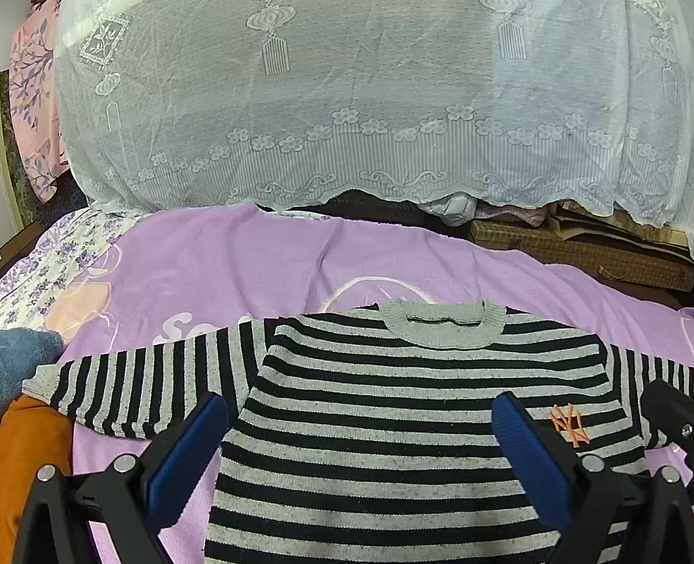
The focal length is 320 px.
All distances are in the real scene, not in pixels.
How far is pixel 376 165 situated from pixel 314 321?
376mm

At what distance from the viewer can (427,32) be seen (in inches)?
17.76

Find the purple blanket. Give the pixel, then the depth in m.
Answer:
[237, 271], 0.453 m

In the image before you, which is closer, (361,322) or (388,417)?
(388,417)

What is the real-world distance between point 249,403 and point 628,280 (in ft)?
2.690

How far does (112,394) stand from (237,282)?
226 millimetres

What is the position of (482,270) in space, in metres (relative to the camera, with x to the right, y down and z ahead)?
(0.195, -0.018, 0.437)

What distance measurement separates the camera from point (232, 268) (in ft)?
1.495

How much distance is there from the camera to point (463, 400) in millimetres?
291

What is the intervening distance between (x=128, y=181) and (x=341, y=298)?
2.218ft

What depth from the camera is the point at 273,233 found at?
1.753 ft

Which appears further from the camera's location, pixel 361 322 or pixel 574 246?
pixel 574 246

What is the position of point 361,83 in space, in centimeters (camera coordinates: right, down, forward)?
(2.4, -37.7, 53.0)

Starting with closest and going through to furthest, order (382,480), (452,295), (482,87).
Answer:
1. (382,480)
2. (452,295)
3. (482,87)

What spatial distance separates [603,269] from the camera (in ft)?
1.832

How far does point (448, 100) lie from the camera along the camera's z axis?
509mm

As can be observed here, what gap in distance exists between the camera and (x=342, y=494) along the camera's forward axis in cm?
21.3

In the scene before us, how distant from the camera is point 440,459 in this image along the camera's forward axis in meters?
0.238
